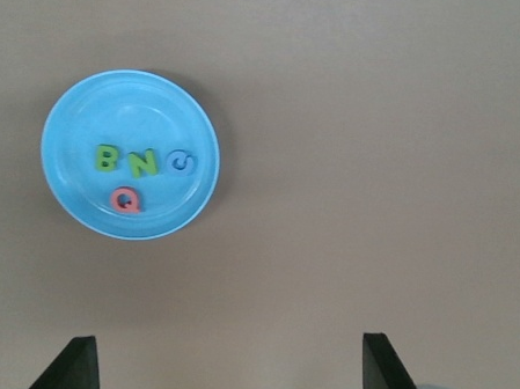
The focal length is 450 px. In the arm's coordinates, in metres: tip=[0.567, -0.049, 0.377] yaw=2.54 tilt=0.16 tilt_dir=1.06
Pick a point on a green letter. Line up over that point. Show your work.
Green letter: pixel (137, 164)
Where the gripper would land: (241, 140)
Offset right in the image ~ -0.122 m
Offset up in the image ~ -0.024 m
Image right, in the arm's axes = (cos(yaw), sin(yaw)) = (cos(2.54), sin(2.54)) = (-0.824, 0.566)
Image up, in the arm's axes = (-sin(yaw), cos(yaw)) = (-0.566, -0.824)
Move = offset right * image right + offset up * image up = -0.122 * (-0.824, 0.566) + (-0.024) * (-0.566, -0.824) = (0.114, -0.049) m
Target = tip + move = (0.567, -0.049) + (0.114, -0.049) = (0.681, -0.098) m
Length of the move = sqrt(0.114**2 + (-0.049)**2) = 0.124 m
Lined up already (within 0.02 m)? 0.124 >= 0.02, so no
